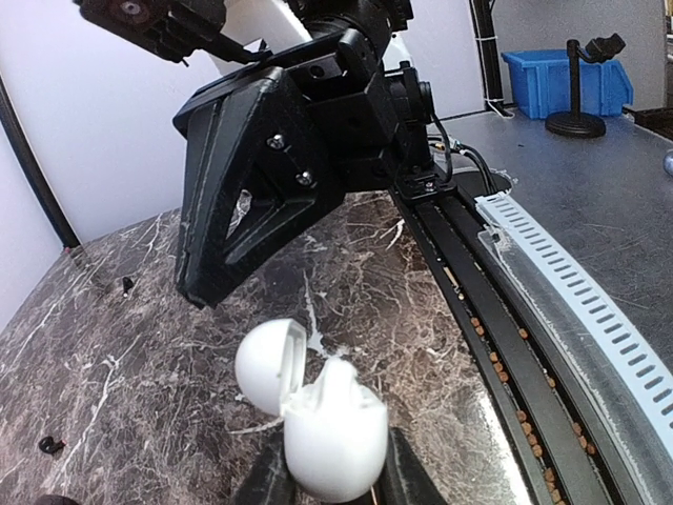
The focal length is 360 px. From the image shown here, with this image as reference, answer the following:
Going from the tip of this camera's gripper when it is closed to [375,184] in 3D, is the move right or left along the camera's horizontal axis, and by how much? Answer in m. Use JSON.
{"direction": "right", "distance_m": 0.019}

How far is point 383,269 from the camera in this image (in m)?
0.339

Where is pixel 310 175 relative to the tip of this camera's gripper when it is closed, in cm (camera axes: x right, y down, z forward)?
(-1.0, -8.6, 5.4)

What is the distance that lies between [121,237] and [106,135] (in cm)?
22.5

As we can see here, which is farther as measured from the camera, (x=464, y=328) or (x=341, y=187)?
(x=464, y=328)

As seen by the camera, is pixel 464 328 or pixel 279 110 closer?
pixel 279 110

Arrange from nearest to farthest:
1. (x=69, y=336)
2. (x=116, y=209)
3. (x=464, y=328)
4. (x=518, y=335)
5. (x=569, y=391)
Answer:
(x=569, y=391)
(x=518, y=335)
(x=464, y=328)
(x=69, y=336)
(x=116, y=209)

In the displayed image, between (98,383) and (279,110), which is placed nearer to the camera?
(279,110)

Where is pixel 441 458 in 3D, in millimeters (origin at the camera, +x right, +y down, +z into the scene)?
(66, 119, 180)

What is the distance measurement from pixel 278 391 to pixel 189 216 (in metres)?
0.076

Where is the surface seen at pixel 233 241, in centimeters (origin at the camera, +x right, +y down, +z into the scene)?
(-3.7, -0.5, 13.9)

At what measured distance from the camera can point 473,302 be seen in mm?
273

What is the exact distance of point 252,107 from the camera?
118 mm

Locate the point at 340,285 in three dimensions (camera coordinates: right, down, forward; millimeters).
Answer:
(11, 29, 337)

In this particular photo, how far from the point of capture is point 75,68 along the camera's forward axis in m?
0.543

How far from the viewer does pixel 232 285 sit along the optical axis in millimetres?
130

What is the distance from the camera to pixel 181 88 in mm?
598

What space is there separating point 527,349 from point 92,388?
0.395 m

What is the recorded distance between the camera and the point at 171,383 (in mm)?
284

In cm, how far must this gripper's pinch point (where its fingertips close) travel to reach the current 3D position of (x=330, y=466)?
3.0

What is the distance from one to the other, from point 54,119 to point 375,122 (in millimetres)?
804

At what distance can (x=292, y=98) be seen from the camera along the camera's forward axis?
0.419 ft

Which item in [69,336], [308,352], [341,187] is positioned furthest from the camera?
[69,336]

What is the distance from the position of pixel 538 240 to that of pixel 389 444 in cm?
29.6

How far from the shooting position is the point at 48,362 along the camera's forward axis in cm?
34.9

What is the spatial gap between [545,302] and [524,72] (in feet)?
1.607

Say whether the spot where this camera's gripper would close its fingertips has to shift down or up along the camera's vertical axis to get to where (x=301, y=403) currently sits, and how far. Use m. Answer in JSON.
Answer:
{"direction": "up", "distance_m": 0.022}
